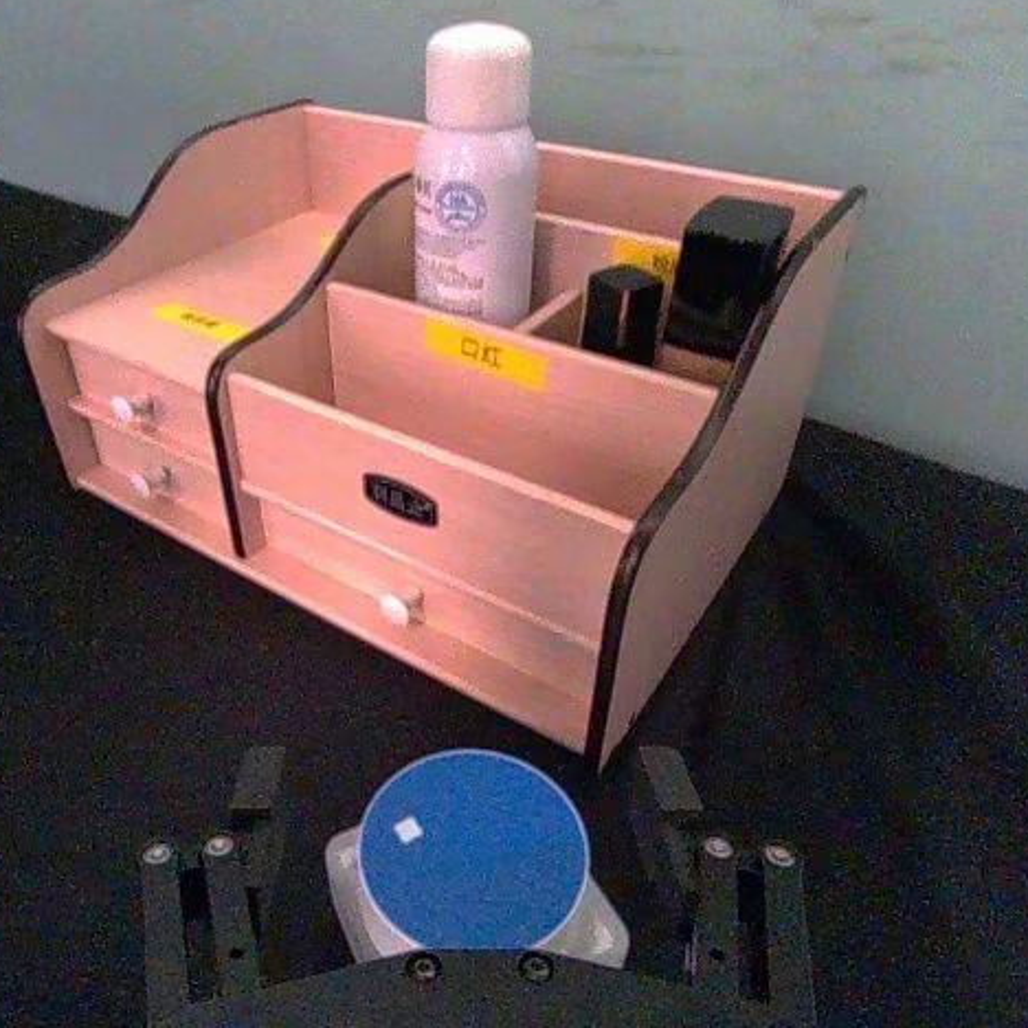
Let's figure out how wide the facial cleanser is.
4.3 centimeters.

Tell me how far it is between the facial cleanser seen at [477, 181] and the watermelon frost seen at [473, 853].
21.1 centimeters.

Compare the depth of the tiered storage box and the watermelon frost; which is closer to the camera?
The watermelon frost.

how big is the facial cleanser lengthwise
9.6 centimeters.

